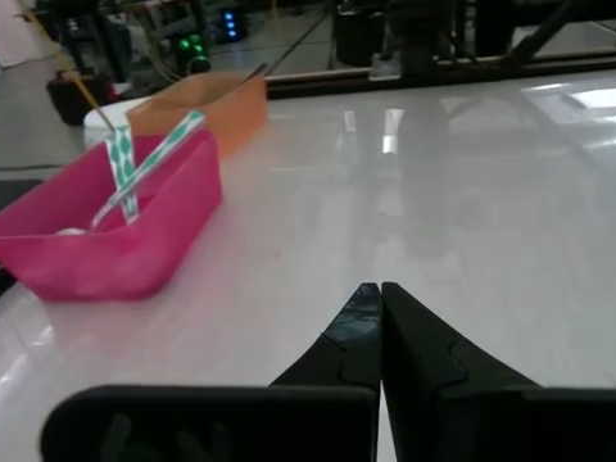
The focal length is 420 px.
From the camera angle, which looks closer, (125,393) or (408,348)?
(125,393)

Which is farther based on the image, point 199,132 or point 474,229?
point 199,132

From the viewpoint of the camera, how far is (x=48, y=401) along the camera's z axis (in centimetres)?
26.5

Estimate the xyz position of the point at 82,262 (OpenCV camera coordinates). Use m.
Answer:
(-0.161, 0.023, 0.309)

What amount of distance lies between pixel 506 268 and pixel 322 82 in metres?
0.499

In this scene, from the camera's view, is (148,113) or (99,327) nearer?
(99,327)

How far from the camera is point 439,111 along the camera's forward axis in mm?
536

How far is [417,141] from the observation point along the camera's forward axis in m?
0.472

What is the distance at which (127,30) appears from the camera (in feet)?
11.494

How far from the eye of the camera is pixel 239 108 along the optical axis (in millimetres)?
553

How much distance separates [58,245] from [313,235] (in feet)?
0.617

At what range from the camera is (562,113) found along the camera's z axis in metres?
0.465

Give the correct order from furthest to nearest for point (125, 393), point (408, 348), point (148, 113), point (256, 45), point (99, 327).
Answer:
1. point (256, 45)
2. point (148, 113)
3. point (99, 327)
4. point (408, 348)
5. point (125, 393)

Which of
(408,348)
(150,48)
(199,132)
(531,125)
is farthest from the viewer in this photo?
(150,48)

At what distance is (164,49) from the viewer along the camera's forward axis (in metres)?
3.565

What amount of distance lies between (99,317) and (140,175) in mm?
134

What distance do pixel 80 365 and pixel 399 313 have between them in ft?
0.893

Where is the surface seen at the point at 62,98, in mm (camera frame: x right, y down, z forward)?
(-1917, -1040, 3393)

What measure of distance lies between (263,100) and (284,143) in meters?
0.112

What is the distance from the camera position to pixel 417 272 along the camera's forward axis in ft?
0.974

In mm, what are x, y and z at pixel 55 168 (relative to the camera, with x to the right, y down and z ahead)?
(-1576, -390, 2720)

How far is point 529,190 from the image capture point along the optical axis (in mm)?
353

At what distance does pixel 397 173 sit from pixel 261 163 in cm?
16.6
